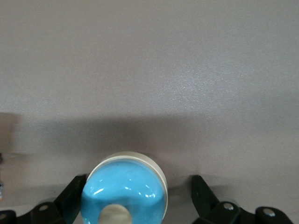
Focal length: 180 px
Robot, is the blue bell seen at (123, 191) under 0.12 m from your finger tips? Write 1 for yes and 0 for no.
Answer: 1
